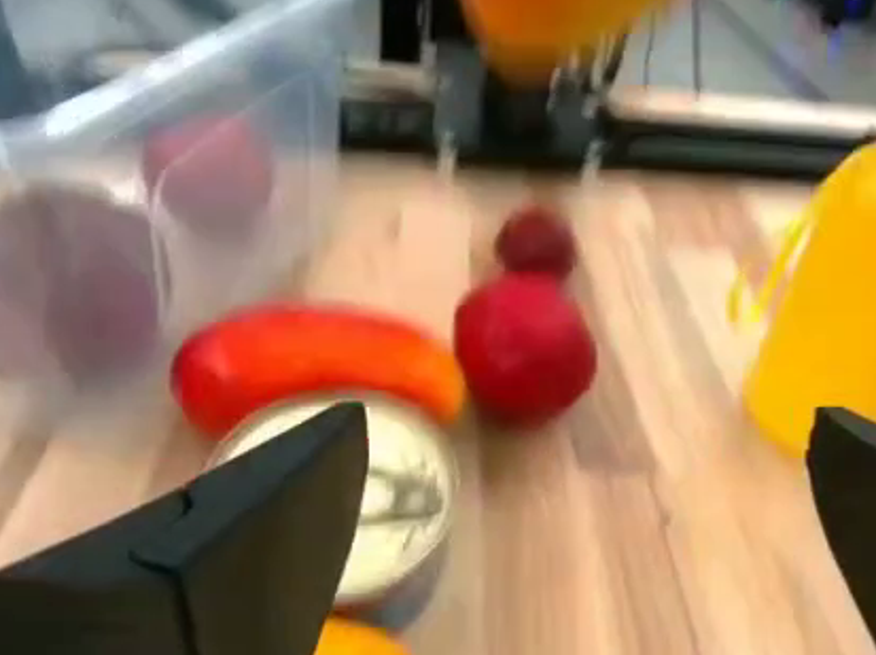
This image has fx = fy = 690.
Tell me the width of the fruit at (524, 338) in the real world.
5.8 centimetres
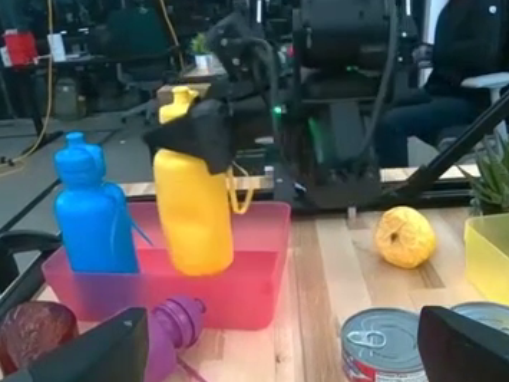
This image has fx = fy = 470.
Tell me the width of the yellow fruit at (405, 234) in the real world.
7.1 centimetres
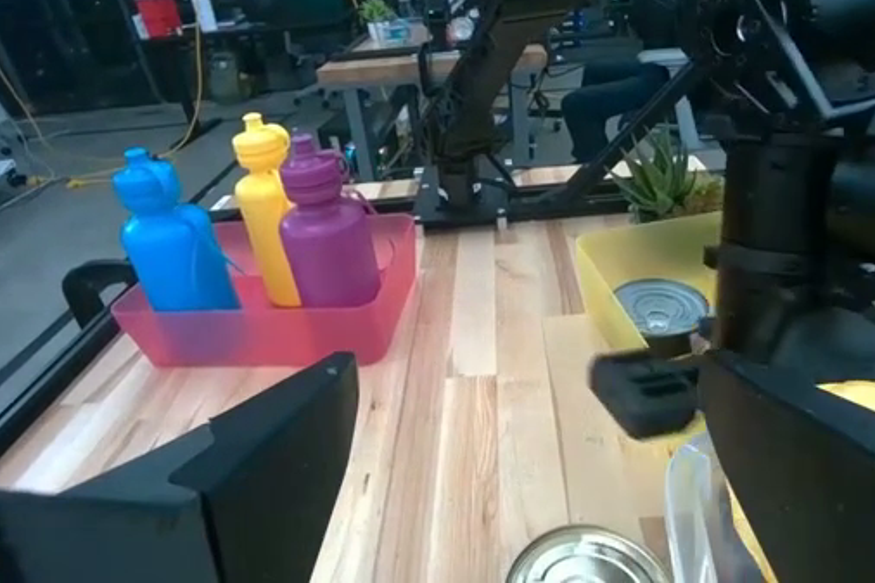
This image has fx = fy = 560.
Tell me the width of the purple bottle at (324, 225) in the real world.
6.9 centimetres
